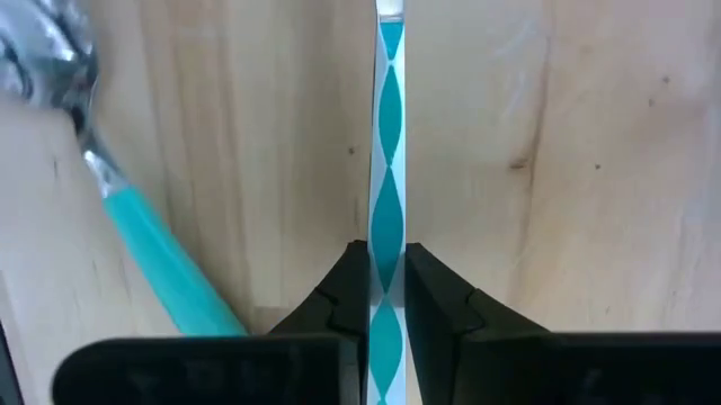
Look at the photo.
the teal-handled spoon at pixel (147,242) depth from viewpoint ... 0.11 metres
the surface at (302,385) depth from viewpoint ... 0.03 metres
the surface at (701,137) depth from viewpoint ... 0.11 metres
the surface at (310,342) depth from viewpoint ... 0.04 metres
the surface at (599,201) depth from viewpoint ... 0.11 metres
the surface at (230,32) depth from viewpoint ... 0.11 metres
